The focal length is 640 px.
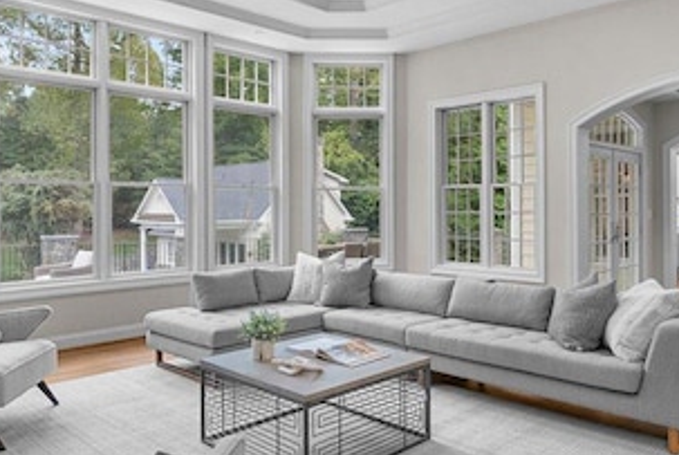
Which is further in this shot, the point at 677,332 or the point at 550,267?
the point at 550,267

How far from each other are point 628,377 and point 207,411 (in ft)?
8.08

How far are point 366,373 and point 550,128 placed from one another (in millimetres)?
3667

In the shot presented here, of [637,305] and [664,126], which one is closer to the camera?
[637,305]

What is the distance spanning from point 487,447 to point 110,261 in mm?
4136

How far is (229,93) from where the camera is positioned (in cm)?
698

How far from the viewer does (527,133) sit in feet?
20.9

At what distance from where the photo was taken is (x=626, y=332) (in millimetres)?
3432

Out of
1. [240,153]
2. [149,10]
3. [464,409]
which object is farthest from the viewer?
[240,153]

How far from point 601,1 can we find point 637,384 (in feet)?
12.0

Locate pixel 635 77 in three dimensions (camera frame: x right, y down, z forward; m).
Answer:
(2.56, -1.29, 5.36)

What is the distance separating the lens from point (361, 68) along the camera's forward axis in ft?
24.4

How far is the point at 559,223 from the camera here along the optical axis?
5984mm

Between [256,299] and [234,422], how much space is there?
5.94 ft

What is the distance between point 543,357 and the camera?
370cm

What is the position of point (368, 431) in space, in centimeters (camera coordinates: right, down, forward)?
(17, 116, 368)

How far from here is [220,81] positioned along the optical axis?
691 cm

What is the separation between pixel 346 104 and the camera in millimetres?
7431

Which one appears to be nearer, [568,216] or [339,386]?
[339,386]

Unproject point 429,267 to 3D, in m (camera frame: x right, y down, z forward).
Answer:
(1.02, 0.45, 7.12)

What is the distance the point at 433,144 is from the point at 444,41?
112cm

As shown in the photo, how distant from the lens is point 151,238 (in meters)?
6.51

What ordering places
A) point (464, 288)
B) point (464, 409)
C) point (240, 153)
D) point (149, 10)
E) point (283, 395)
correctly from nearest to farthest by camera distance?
point (283, 395), point (464, 409), point (464, 288), point (149, 10), point (240, 153)
